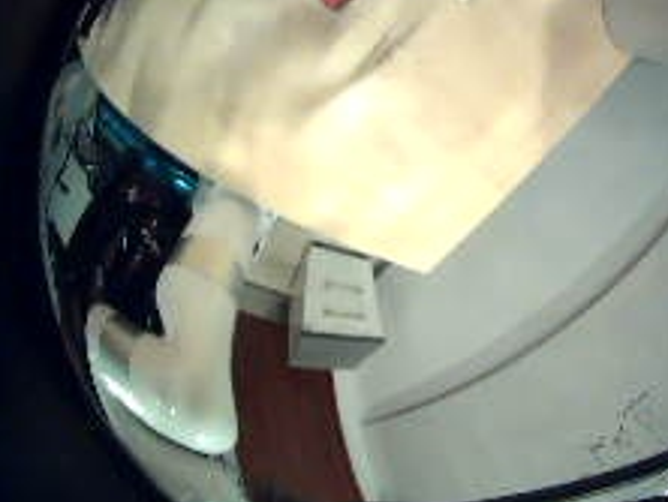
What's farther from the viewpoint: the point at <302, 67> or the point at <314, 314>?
the point at <314, 314>
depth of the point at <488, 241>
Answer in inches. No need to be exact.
29 inches
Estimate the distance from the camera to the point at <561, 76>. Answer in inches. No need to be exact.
5 inches
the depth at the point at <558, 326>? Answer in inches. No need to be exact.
18 inches
